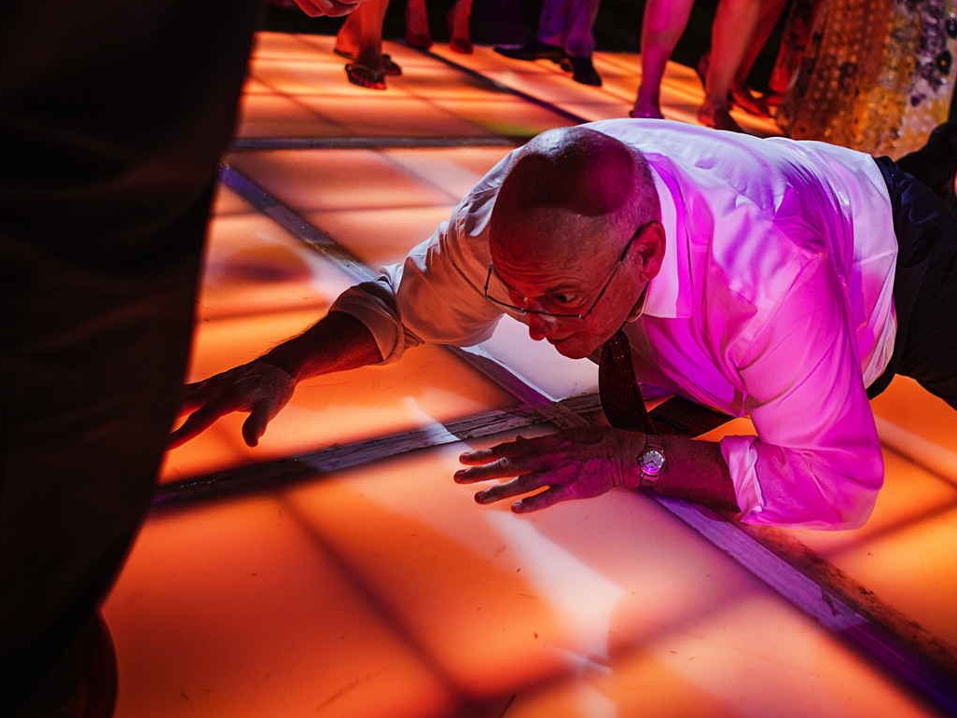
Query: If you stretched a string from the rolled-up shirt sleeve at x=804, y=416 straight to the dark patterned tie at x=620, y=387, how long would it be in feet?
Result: 0.8 feet.
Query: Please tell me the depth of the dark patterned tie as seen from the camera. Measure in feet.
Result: 4.7 feet.
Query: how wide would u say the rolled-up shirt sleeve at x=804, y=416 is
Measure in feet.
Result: 0.5 feet.
